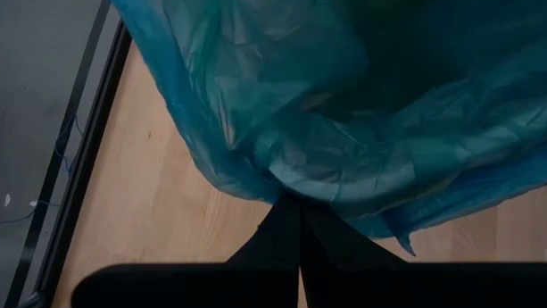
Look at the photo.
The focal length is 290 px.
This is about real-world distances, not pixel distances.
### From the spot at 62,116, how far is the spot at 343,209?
About 180.1 cm, straight-line.

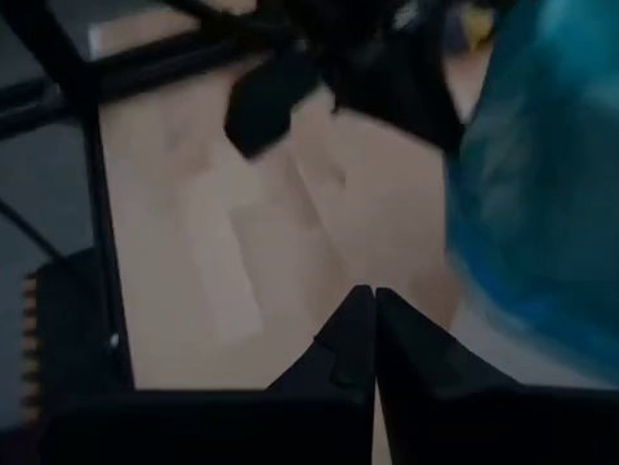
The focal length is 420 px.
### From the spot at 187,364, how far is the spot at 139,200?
About 19.3 cm, straight-line.

